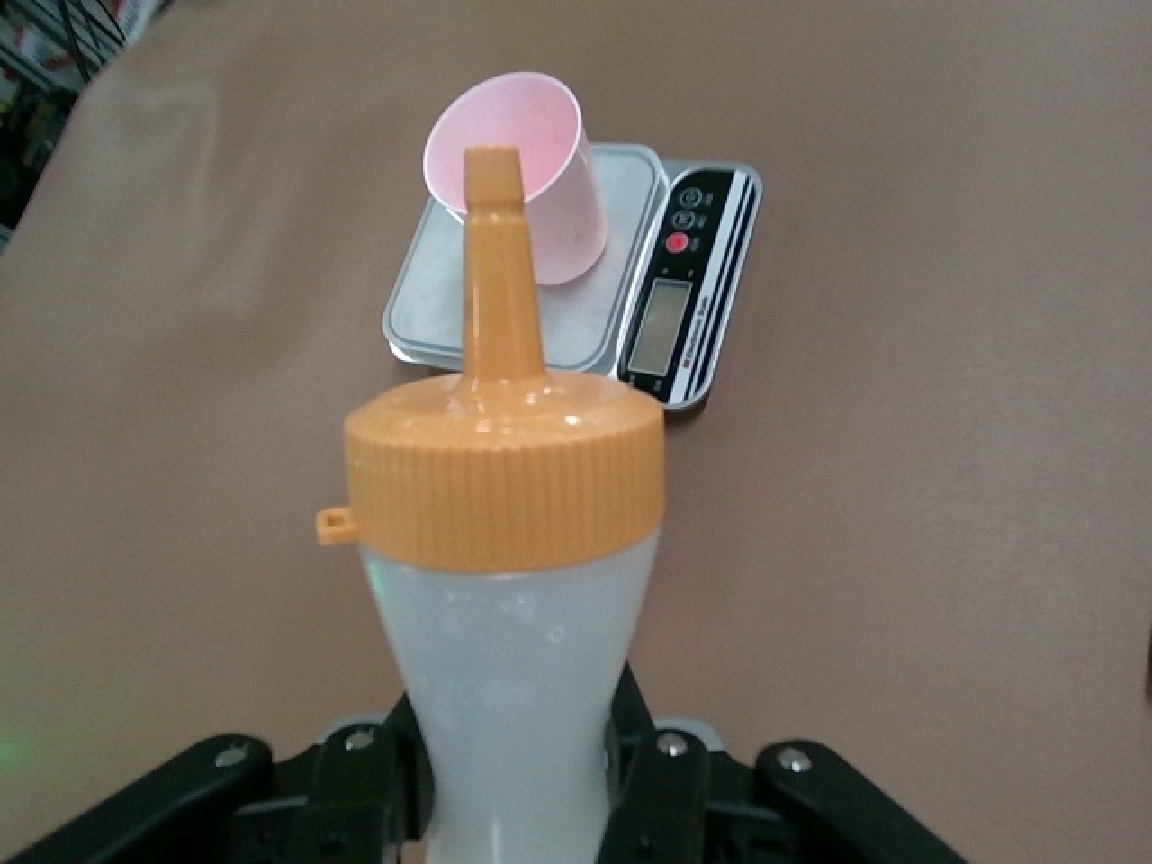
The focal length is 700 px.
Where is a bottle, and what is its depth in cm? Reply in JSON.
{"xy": [501, 513], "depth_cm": 9.8}
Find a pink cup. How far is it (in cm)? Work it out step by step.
Location: (522, 108)
Endpoints: (453, 104), (605, 227)
Apparent size = √((605 - 453)² + (227 - 104)²) = 196 px
Physical size ≈ 9.3 cm
Depth = focal length × physical size / apparent size = 700 × 9.3 / 196 = 33.2 cm
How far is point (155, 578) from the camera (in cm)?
46.0
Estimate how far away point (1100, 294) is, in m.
0.323
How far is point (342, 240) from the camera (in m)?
0.499
